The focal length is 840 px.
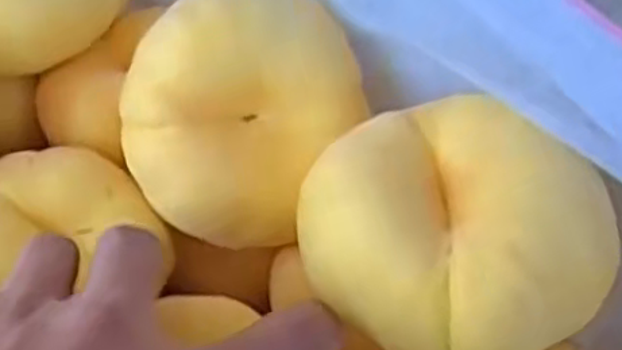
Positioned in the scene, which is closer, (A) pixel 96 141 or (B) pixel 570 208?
(B) pixel 570 208

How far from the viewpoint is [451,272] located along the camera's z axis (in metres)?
0.211

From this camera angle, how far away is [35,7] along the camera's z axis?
28.8 cm

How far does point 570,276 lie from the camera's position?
8.46 inches

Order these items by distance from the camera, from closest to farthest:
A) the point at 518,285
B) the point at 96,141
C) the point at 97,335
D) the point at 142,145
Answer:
the point at 97,335 < the point at 518,285 < the point at 142,145 < the point at 96,141

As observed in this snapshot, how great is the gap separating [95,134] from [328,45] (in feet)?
0.294

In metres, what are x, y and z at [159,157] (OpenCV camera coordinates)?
(-0.048, -0.006, 0.266)

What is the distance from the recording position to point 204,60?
258 millimetres

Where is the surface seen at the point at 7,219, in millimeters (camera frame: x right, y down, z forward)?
(-99, 14, 268)

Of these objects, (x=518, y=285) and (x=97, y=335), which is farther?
(x=518, y=285)

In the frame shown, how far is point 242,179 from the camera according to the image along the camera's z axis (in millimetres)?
262

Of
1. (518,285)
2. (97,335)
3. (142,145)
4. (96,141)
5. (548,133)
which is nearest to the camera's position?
(97,335)

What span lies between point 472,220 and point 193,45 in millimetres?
100

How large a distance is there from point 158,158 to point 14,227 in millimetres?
53

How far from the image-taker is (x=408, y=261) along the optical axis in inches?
8.46

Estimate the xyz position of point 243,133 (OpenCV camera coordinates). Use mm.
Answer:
(-22, -13, 270)

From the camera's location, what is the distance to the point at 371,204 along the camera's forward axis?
222 mm

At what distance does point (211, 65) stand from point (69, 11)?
0.235 feet

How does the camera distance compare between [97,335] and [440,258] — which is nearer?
[97,335]

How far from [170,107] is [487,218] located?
0.101m

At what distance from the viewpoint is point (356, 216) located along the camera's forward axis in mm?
223

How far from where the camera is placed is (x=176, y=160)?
0.263 meters
